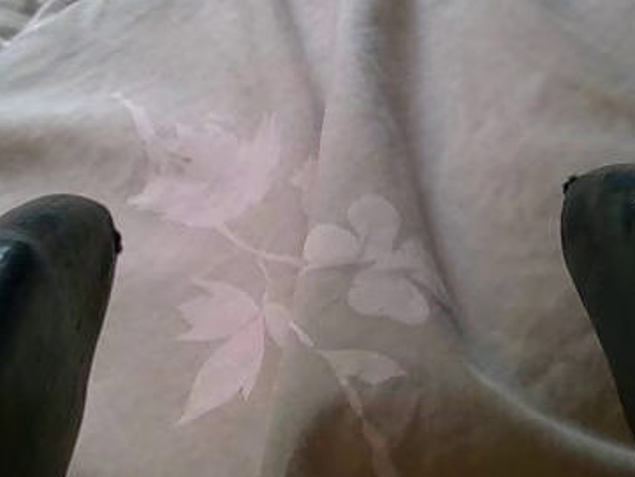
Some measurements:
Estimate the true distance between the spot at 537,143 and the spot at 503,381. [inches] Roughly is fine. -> 4
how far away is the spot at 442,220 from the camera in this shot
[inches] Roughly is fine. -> 9
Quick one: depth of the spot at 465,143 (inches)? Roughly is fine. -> 10
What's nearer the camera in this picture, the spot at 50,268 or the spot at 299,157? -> spot at 50,268
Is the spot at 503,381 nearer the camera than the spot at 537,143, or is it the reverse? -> spot at 503,381
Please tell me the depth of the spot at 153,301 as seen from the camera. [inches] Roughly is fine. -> 9
